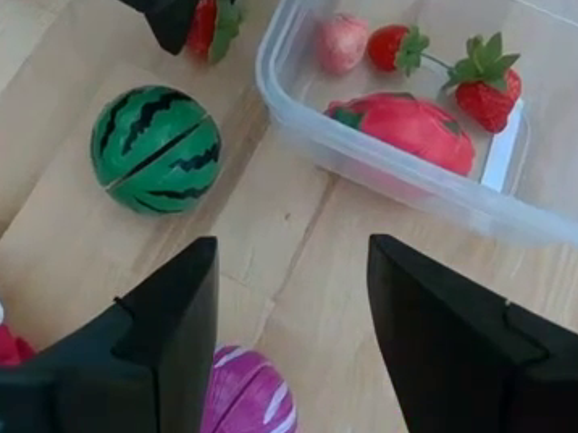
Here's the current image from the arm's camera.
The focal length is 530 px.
wrist cam says up or down from the tool axis for the pink ball at (339, 41)? Up.
Given the gripper's current pointing direction, how far ahead of the fingertips is the pink ball at (339, 41)? A rough figure will do. Write numbers in words. One hundred ninety-seven millimetres.
The pink ball at (339, 41) is to the right of the end effector, true? Yes.
